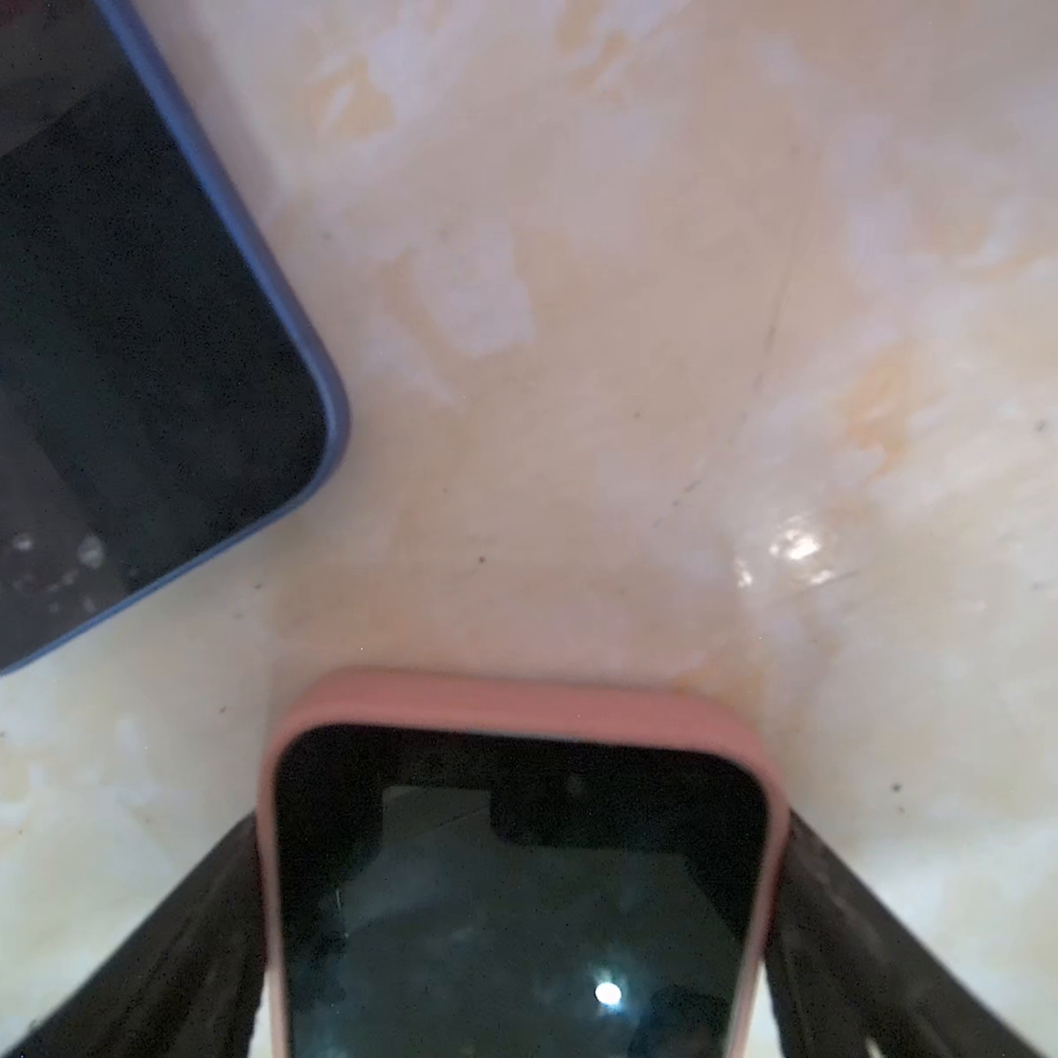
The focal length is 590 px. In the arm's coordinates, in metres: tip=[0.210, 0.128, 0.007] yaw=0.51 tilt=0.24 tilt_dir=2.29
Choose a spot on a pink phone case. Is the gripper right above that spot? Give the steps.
Pink phone case: pixel (381, 699)
Where the gripper would land: (519, 847)
Gap right in the image ~ -0.018 m
Gap up in the image ~ 0.031 m
Image right, in the arm's axes = (cos(yaw), sin(yaw)) = (cos(0.51), sin(0.51)) = (0.873, 0.488)
Image up, in the arm's axes = (-sin(yaw), cos(yaw)) = (-0.488, 0.873)
Move = gap right * image right + gap up * image up = -0.018 * (0.873, 0.488) + 0.031 * (-0.488, 0.873) = (-0.031, 0.018) m
New position = tip + move = (0.210, 0.128) + (-0.031, 0.018) = (0.179, 0.146) m
Distance to move = sqrt((-0.031)**2 + 0.018**2) = 0.036 m
Lined up (within 0.02 m)? 0.036 >= 0.02, so no
